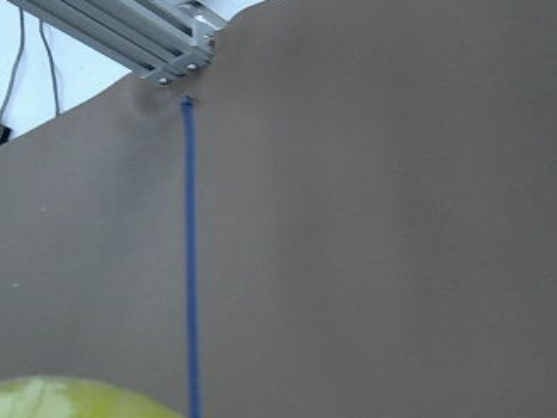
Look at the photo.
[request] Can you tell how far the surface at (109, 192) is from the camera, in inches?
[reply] 28.2 inches
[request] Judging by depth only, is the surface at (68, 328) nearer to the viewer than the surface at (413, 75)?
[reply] no
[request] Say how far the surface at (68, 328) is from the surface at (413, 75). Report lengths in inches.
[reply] 15.2 inches
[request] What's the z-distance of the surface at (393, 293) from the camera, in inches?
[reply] 20.6 inches
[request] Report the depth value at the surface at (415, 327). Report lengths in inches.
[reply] 20.0 inches
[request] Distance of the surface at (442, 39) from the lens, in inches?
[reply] 21.4 inches
